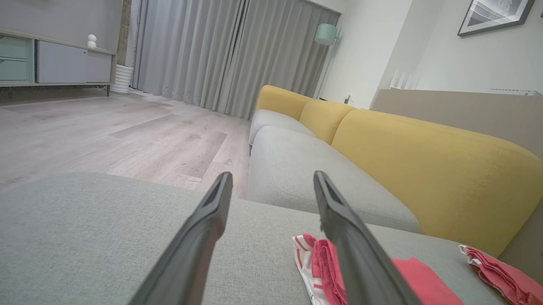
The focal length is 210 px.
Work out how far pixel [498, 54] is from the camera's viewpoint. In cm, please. 113.0 centimeters
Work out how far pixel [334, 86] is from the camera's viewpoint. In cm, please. 280.4 centimeters
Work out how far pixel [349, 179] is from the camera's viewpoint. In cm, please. 78.7 centimeters
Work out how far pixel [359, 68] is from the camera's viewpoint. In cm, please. 223.7 centimeters
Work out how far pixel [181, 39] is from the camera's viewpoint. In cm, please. 323.4 centimeters
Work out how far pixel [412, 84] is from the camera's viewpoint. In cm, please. 173.9 centimeters
